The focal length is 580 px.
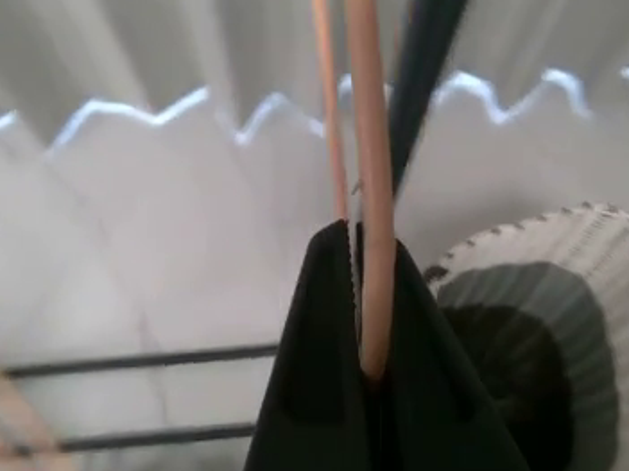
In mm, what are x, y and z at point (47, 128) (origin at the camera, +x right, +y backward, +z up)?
(-558, -1206, 224)

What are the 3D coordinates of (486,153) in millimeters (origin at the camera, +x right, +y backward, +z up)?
(369, -1267, 177)

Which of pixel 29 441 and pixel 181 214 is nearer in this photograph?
pixel 29 441

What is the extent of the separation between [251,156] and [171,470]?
2.112ft

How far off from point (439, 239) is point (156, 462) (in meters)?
0.697

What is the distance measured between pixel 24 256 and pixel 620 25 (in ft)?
4.058

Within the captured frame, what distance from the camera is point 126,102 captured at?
1.233 metres

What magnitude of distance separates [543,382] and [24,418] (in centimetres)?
93.2

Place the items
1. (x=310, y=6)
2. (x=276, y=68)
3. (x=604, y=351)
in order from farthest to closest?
(x=276, y=68)
(x=310, y=6)
(x=604, y=351)

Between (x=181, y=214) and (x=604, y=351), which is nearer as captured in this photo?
(x=604, y=351)

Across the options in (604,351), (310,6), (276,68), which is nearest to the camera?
(604,351)

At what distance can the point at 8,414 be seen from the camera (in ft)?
3.433

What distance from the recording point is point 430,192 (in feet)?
4.044

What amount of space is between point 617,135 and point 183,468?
1.132m

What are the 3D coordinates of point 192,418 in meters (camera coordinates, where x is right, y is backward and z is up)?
(-0.226, -1.055, -0.338)

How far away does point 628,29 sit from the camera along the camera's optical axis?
3.613ft

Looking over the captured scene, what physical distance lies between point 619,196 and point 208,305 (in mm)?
885

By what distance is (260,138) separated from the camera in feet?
4.125

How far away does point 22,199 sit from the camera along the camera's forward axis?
1.198m

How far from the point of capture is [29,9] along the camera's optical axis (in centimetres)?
97.8

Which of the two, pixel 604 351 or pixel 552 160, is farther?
pixel 552 160

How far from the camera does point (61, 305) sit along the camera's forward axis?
3.697 feet

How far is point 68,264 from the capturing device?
1.155 m
